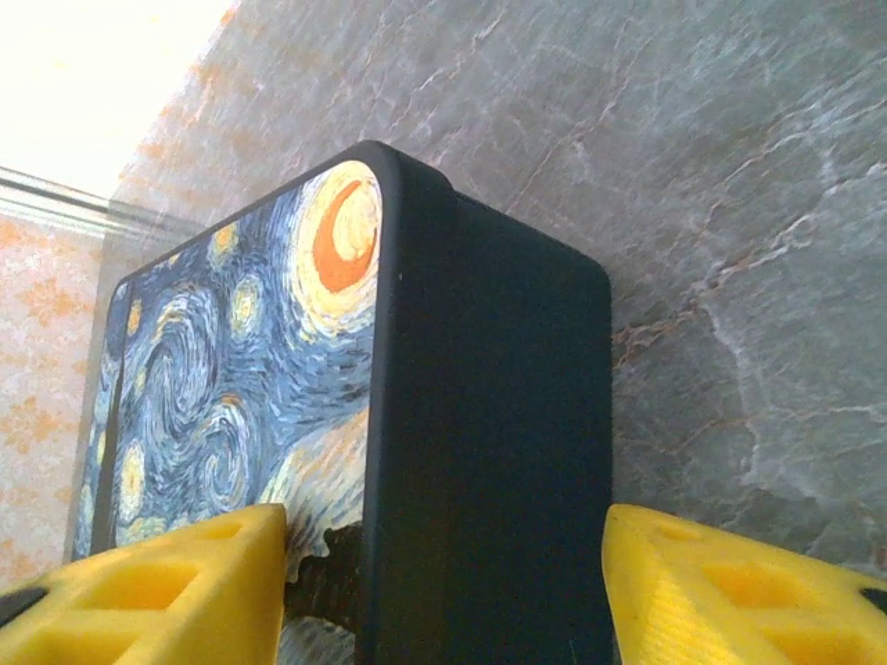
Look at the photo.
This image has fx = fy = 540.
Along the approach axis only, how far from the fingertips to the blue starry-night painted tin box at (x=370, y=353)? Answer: Around 0.5 cm.
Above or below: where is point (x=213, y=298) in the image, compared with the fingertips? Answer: Above.
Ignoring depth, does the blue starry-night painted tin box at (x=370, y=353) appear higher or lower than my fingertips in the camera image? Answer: Higher.
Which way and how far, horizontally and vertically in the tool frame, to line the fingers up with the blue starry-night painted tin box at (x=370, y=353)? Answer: 1.3 cm left / 3.2 cm up.
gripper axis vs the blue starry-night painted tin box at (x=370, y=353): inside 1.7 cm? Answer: No.
